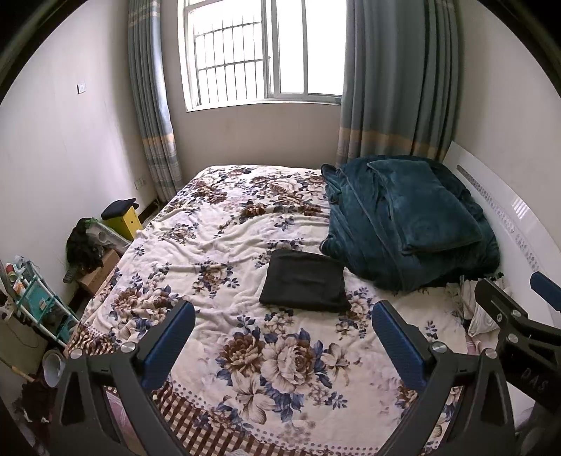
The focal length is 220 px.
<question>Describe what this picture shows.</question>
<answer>A robot gripper's black jaws reach over a bed with a flower-patterned cover, where a folded black cloth and a heap of dark teal fabric lie in a room with a bright window.</answer>
<question>What's the z-distance of pixel (301, 241) from the camera (centimeters)? Number only.</question>
<answer>96.6</answer>
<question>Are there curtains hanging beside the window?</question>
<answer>Yes, curtains hang on both sides of the window.</answer>
<question>i need the depth for the floral bedspread @ (217, 246)
(in centimeters) Number only.</question>
<answer>95.2</answer>
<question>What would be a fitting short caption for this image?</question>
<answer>Gripper above a neatly made bed</answer>
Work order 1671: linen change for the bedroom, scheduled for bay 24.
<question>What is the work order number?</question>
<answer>Work order 1671</answer>
